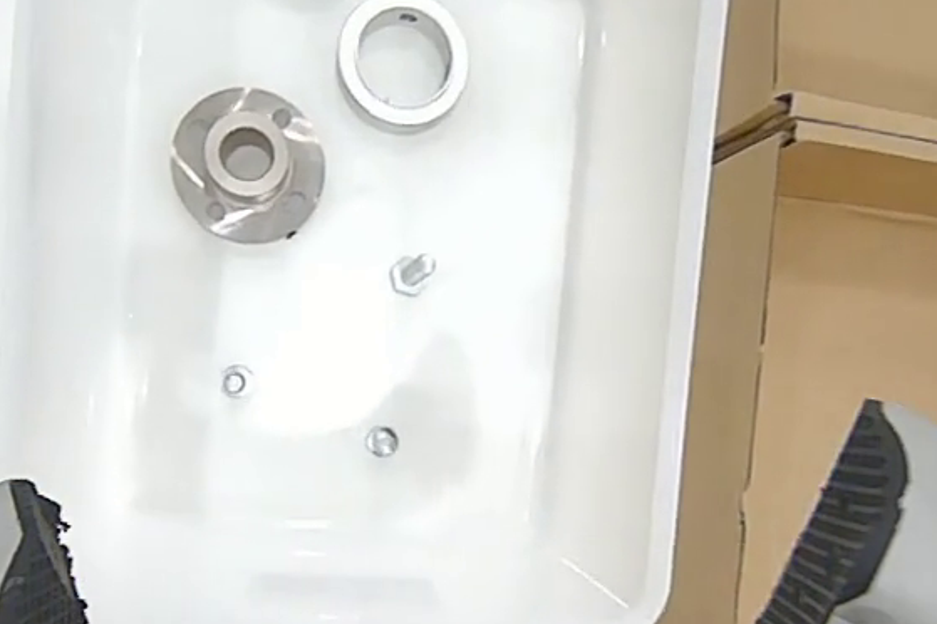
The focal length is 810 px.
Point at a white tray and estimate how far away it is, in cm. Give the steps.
Pixel: (676, 247)
Opposite edges: (14, 83), (708, 152)
Size in the image = sqrt((708 - 14)**2 + (152 - 83)**2) = 697 px
Actual size ~ 19.4 cm
Distance from the camera = focal length * actual size / size in the image = 810 * 19.4 / 697 = 22.5 cm
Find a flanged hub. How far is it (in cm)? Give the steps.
Pixel: (250, 168)
Opposite edges: (171, 166), (324, 166)
Size in the image = 324 - 171 = 153 px
Actual size ~ 5.4 cm
Distance from the camera = focal length * actual size / size in the image = 810 * 5.4 / 153 = 28.6 cm
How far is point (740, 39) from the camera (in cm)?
29.4
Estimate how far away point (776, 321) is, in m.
0.352
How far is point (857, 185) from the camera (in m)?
0.325
